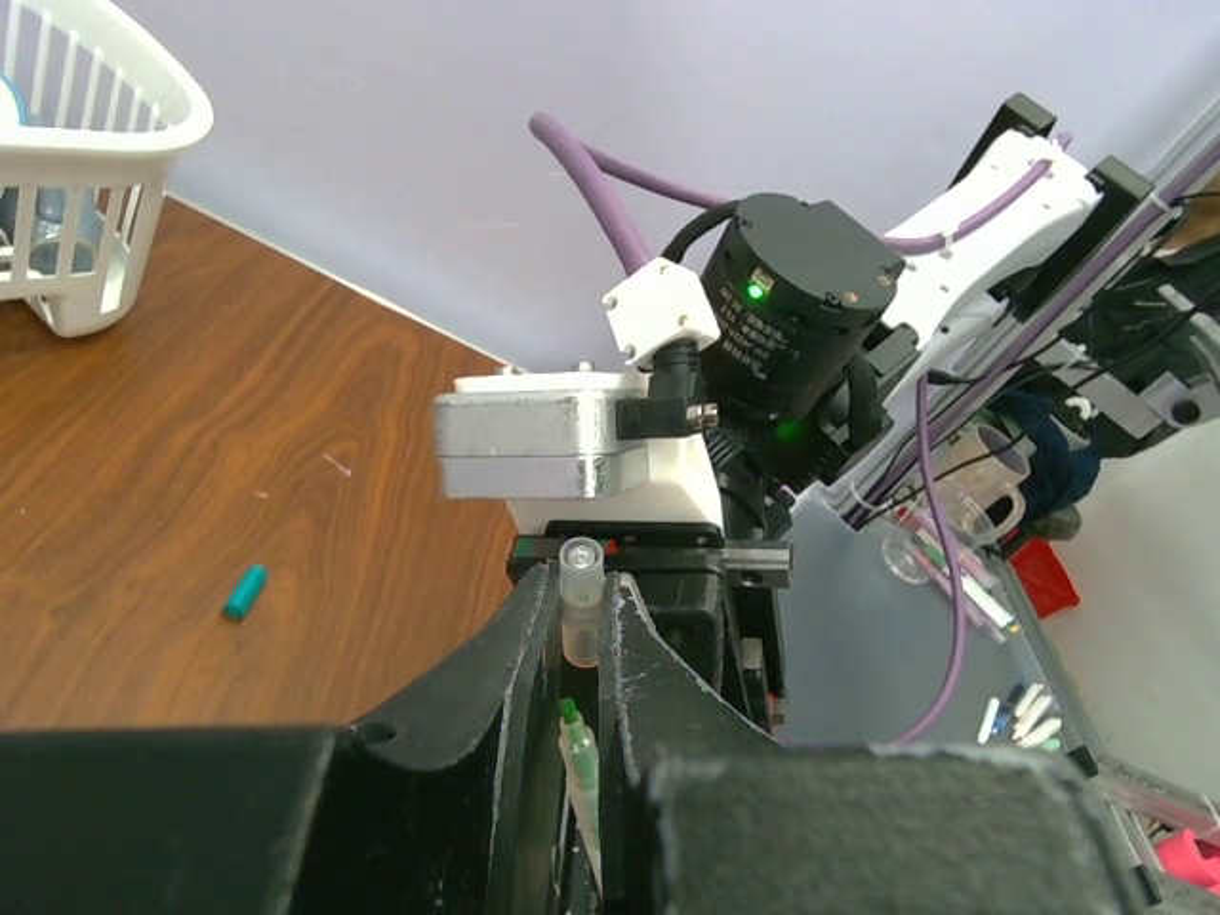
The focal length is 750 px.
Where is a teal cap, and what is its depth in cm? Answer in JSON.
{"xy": [241, 593], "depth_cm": 41.0}
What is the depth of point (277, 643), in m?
0.410
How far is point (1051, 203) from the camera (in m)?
0.388
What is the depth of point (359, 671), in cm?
42.2
